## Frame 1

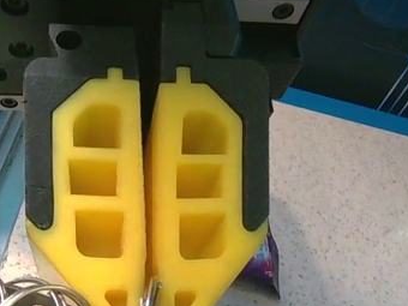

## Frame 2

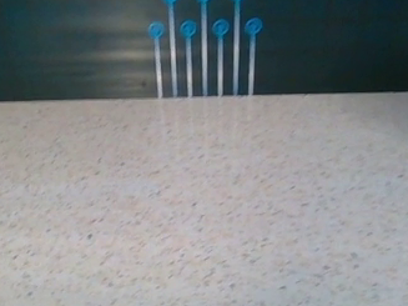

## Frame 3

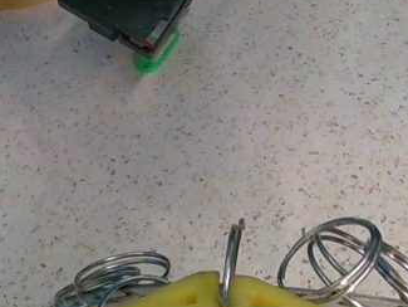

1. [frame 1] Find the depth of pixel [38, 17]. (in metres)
0.113
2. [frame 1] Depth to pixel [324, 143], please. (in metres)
0.638
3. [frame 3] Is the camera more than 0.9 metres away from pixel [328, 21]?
Nope
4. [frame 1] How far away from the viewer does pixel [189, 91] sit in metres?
0.110
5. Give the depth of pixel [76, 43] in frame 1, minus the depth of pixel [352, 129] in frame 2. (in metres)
-0.417
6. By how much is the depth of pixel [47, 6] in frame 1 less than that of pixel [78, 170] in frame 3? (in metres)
0.224
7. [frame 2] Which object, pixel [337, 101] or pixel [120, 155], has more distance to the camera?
pixel [337, 101]
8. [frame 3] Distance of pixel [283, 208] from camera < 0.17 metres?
Nope
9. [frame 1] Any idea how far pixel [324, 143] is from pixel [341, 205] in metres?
0.119
